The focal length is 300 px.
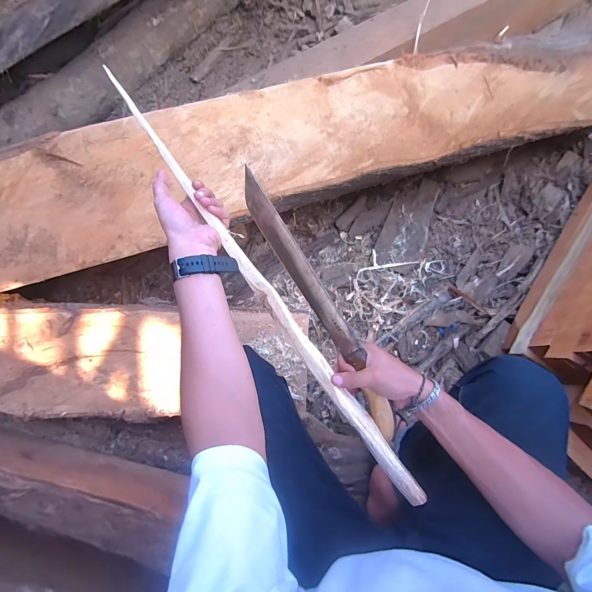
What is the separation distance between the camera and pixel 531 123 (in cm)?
86.8

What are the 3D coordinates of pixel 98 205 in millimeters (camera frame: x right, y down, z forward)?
(-442, -202, 679)

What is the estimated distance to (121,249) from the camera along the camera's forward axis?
721 mm

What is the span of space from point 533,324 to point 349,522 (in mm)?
691

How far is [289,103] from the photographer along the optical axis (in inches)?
27.62

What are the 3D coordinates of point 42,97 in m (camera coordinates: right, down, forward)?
(-0.817, -0.640, 0.977)

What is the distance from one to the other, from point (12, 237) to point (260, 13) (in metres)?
1.16

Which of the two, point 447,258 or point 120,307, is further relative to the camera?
point 447,258

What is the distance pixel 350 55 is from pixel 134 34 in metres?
0.72

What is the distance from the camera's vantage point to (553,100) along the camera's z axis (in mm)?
860

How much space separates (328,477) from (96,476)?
1.727 ft

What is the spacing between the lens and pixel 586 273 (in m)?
0.74

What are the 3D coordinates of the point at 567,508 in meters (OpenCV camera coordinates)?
(0.302, 0.236, 0.337)

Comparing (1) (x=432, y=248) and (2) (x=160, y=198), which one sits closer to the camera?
(2) (x=160, y=198)

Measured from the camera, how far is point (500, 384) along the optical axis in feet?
1.39

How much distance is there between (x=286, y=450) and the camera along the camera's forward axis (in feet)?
1.29

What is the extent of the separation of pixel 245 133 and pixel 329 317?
0.51 metres

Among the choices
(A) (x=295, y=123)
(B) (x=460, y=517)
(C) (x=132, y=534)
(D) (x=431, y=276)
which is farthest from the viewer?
(D) (x=431, y=276)

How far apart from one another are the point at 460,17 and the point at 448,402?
1261 millimetres

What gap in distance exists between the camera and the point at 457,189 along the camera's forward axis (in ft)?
3.42

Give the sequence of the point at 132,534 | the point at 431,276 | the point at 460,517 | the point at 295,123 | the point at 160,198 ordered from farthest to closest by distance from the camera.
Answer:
the point at 431,276 > the point at 295,123 > the point at 132,534 > the point at 460,517 > the point at 160,198

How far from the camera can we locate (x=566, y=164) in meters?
1.07

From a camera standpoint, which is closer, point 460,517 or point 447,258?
point 460,517
